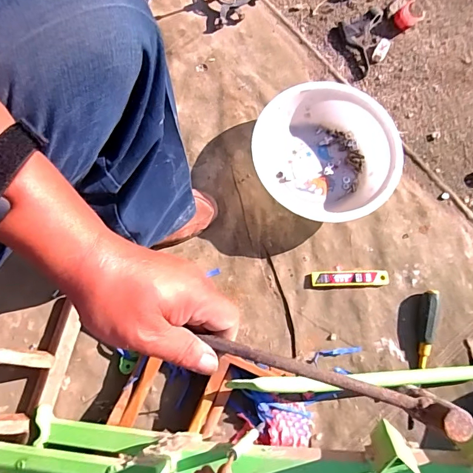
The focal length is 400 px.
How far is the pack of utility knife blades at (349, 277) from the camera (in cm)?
70.7
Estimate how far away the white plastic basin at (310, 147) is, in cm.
71.0
